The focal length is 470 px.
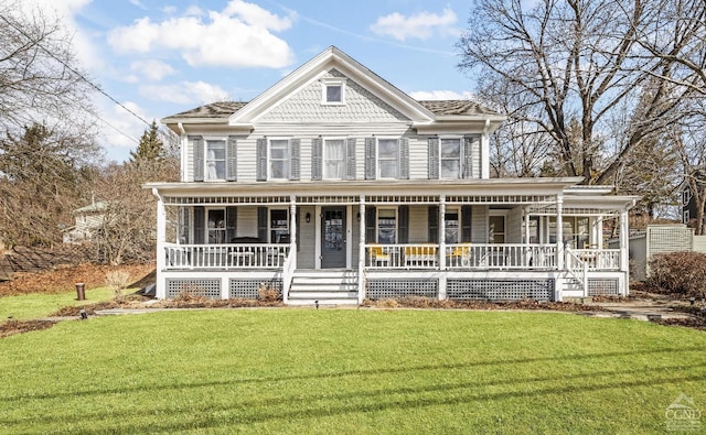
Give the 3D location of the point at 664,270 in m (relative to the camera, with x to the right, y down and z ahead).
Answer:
(11.09, 1.88, 16.67)

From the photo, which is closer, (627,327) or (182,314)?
(627,327)

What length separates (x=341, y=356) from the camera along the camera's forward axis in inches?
294

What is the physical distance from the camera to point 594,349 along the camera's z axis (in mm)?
7871

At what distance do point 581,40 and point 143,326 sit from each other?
487 inches

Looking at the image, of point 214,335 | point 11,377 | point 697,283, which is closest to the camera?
point 11,377

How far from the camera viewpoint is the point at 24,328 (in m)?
10.4

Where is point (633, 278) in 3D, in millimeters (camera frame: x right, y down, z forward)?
(11737, 2536, 19594)

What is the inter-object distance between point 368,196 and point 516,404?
32.7 ft

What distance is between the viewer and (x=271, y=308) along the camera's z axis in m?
12.4

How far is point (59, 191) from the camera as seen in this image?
1658 cm

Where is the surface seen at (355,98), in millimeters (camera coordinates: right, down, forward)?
(97, -4210, 16562)

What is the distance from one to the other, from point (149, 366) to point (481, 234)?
12.2 metres

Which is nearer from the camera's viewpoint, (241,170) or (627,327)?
(627,327)

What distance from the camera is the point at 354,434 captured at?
468 cm

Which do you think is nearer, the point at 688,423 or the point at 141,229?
the point at 688,423

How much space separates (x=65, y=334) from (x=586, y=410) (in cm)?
946

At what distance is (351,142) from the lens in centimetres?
1641

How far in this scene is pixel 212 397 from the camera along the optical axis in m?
5.68

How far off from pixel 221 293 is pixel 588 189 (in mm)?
13590

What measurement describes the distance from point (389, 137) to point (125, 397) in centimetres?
1258

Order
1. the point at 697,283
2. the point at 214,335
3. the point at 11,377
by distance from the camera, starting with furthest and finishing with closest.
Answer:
the point at 697,283 → the point at 214,335 → the point at 11,377

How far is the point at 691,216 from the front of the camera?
3994cm
